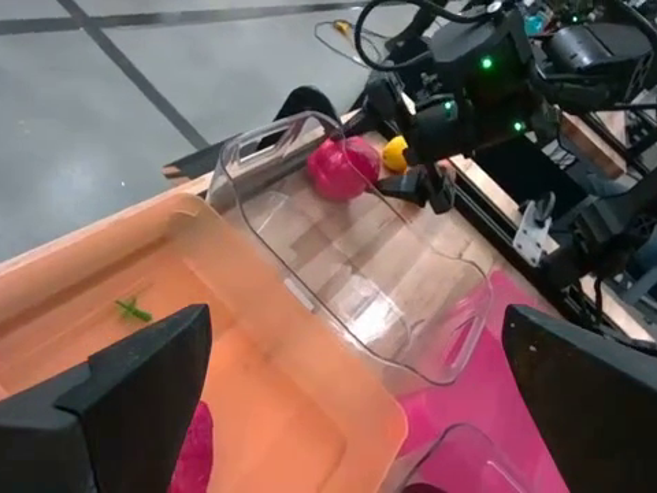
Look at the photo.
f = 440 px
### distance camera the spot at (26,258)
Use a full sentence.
In this image, the depth of the spot at (26,258) is roughly 26.6 cm.

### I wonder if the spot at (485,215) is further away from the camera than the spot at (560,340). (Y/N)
Y

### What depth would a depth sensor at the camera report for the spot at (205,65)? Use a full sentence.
The spot at (205,65) appears at a camera distance of 207.0 cm.

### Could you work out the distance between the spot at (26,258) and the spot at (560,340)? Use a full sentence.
The direct distance between the spot at (26,258) and the spot at (560,340) works out to 29.2 cm.

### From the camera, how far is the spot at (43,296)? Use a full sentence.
The camera is separated from the spot at (43,296) by 29.0 cm.

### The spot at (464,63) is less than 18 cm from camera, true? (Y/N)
N

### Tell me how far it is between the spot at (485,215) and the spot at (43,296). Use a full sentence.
The distance of the spot at (485,215) from the spot at (43,296) is about 60.6 cm.

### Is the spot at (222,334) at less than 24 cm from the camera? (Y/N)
N

